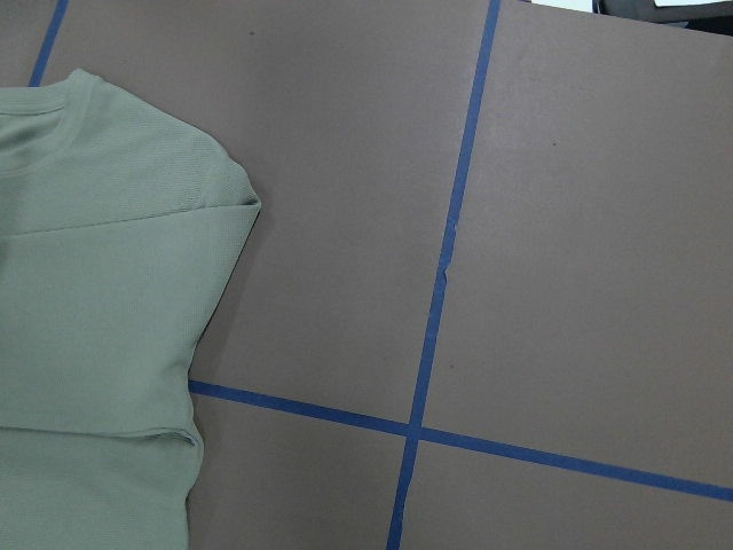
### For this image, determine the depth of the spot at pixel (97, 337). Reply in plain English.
Looking through the camera, the spot at pixel (97, 337) is about 44.0 cm away.

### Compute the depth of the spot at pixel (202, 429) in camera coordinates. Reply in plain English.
The image puts the spot at pixel (202, 429) at a depth of 42.7 cm.

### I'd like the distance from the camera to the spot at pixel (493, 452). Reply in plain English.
The spot at pixel (493, 452) lies at roughly 41.9 cm from the camera.

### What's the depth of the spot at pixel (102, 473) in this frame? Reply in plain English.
The camera sees the spot at pixel (102, 473) at a depth of 41.9 cm.

